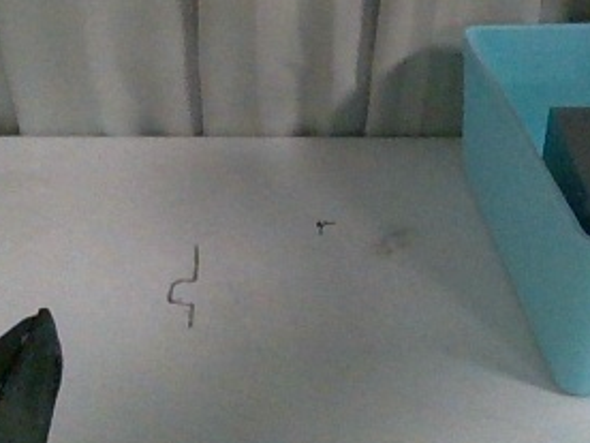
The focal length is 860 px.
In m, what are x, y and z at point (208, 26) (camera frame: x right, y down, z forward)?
(-0.058, -0.132, 0.570)

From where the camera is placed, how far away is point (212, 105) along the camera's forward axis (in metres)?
0.62

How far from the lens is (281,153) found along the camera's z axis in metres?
0.62

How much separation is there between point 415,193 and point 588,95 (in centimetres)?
14.1

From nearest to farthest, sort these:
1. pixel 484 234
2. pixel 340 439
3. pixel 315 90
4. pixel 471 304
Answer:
1. pixel 340 439
2. pixel 471 304
3. pixel 484 234
4. pixel 315 90

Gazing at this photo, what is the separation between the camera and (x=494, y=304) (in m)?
0.49

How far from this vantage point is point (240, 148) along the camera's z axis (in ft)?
2.04

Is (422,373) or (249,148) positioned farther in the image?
(249,148)

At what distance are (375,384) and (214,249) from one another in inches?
5.51

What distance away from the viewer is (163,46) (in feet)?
1.91

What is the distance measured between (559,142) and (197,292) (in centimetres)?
21.9

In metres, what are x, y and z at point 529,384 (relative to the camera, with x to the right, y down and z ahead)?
(0.121, 0.083, 0.445)

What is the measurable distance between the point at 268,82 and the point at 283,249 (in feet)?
0.45

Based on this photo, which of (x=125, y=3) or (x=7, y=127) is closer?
(x=125, y=3)

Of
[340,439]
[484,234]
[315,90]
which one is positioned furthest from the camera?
[315,90]

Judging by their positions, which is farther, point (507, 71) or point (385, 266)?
point (507, 71)

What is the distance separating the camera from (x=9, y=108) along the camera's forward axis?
0.62m

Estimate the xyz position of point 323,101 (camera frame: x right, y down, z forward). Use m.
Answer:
(0.021, -0.088, 0.617)

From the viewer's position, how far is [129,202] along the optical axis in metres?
0.57

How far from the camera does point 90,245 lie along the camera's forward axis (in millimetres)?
532

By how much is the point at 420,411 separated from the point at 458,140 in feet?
0.86

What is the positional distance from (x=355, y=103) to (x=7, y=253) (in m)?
0.26

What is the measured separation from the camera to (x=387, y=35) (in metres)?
0.57
